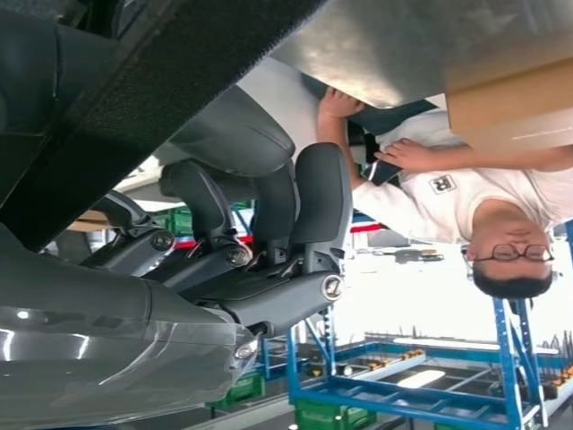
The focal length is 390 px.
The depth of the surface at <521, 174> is 89 cm.
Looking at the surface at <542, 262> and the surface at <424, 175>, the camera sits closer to the surface at <542, 262>.
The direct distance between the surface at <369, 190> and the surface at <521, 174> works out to 35 cm.
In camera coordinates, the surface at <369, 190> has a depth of 101 cm.
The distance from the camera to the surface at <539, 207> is 87 cm.
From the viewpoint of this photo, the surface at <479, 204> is 92 cm away.
